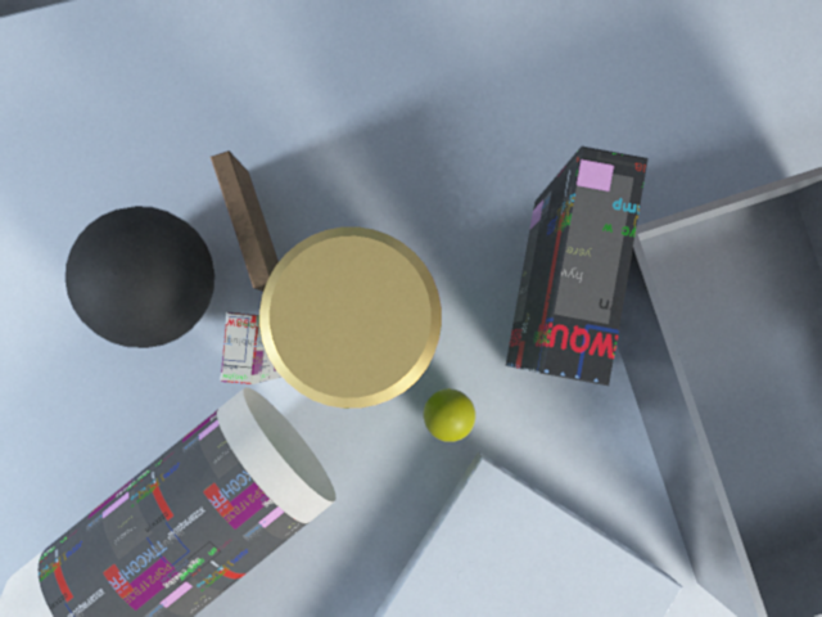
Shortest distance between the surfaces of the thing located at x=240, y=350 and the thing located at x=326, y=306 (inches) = 0.3
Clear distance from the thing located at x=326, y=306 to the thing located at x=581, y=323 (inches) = 1.5
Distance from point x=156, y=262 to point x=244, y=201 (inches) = 1.9
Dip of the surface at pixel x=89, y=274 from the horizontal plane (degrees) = 23
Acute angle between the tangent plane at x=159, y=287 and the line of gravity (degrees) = 55
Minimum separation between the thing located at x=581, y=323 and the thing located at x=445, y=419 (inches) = 1.0
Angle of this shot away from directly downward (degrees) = 3
